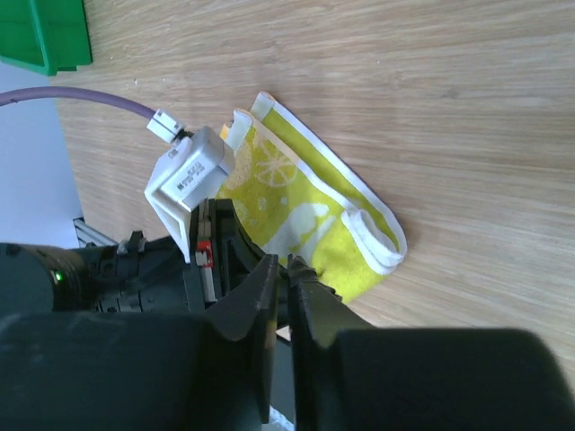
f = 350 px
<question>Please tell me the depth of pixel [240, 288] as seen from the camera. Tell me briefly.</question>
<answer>Depth: 99 mm.</answer>
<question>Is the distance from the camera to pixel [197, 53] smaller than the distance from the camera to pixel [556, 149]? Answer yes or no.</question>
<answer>no</answer>
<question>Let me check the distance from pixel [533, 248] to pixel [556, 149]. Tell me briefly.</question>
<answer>Around 55 mm, point to point.</answer>
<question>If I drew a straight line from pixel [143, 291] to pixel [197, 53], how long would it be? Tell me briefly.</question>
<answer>Looks like 231 mm.</answer>
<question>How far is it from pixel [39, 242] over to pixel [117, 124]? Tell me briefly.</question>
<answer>Just about 416 mm.</answer>
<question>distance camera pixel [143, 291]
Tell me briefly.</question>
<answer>Close to 229 mm.</answer>
